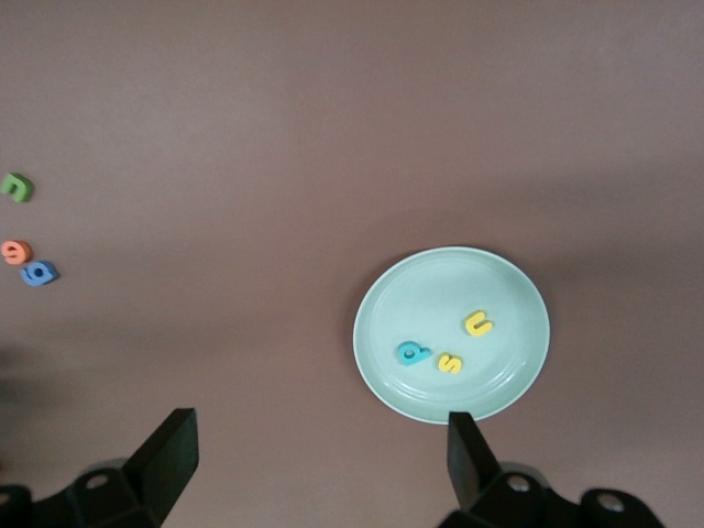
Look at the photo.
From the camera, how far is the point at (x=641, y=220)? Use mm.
411 millimeters
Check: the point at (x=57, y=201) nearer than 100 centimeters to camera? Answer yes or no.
yes
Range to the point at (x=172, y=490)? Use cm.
12.9 centimeters
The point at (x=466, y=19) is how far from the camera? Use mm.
372 millimeters
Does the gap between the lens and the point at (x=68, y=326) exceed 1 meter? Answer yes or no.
no
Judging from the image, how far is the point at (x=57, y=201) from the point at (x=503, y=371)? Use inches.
19.8 inches
